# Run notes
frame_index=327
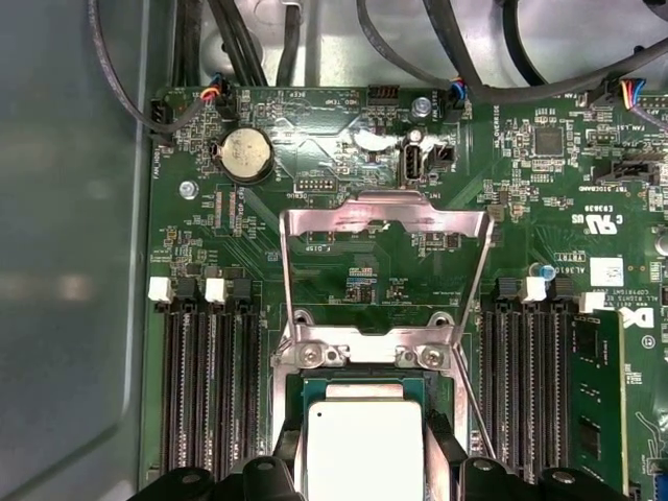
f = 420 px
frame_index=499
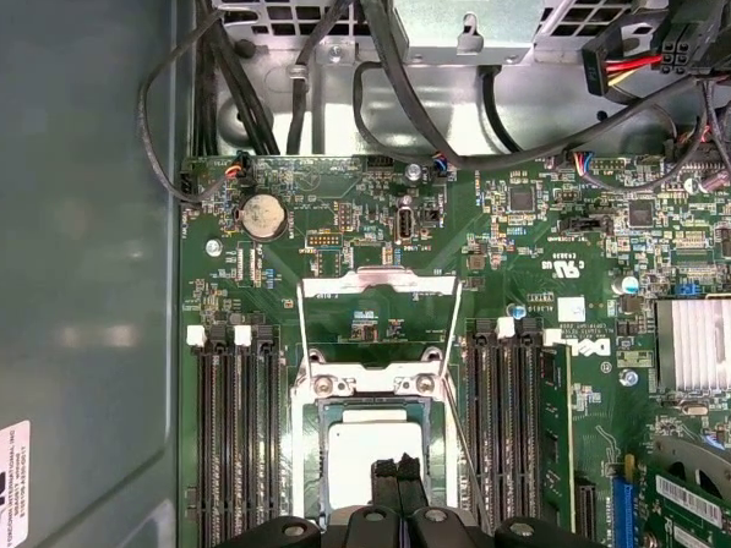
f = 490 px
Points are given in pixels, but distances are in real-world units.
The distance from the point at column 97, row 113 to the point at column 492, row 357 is 186 mm.
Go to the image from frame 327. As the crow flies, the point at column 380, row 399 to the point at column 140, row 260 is 107 mm.
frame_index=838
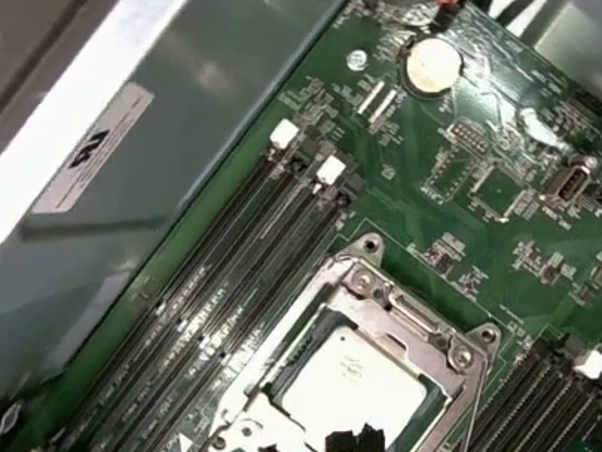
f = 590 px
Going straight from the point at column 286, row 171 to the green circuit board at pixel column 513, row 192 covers 86 mm.
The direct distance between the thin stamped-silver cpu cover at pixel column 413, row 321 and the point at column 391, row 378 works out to 22 mm.
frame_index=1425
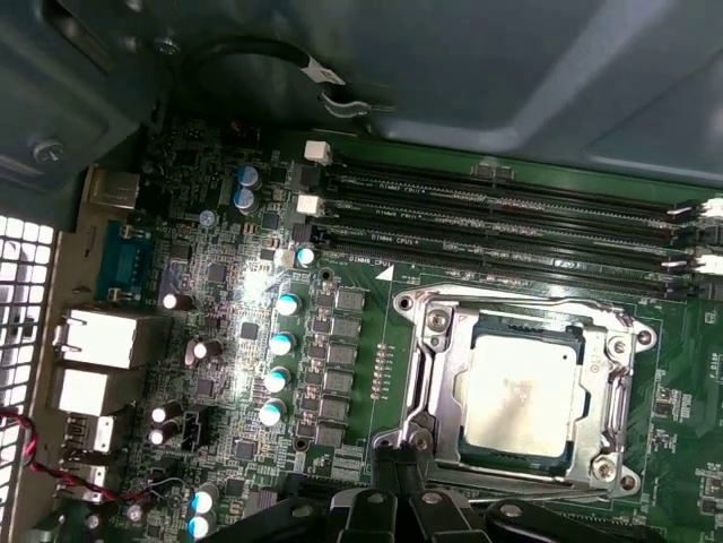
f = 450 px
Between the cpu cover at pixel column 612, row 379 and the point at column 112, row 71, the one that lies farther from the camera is the cpu cover at pixel column 612, row 379.
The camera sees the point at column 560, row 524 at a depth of 95 mm.
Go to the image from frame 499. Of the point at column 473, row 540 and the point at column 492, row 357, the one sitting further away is the point at column 492, row 357.
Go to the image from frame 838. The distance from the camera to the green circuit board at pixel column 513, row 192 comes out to 220 mm.
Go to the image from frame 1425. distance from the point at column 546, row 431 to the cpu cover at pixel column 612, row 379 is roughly 33 mm
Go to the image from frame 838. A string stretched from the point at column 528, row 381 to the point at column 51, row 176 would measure 194 mm.
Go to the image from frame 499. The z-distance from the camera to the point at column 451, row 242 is 231 mm.
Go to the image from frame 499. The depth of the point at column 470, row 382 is 225 mm.
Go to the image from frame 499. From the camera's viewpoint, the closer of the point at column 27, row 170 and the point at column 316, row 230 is the point at column 27, row 170.
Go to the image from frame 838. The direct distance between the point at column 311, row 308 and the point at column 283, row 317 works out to 11 mm.
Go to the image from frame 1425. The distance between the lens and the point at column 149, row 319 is 158 mm.
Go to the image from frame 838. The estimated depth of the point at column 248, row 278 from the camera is 220 mm.
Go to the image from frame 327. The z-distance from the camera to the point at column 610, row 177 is 161 mm.
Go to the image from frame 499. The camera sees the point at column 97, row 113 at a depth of 158 mm.
